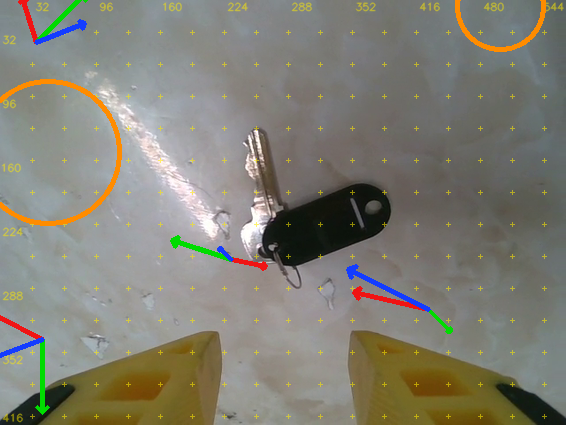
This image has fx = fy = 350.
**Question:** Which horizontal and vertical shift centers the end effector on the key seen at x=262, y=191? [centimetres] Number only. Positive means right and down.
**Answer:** (-0.8, -2.6)

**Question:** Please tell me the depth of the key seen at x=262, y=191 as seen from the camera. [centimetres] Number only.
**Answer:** 12.6

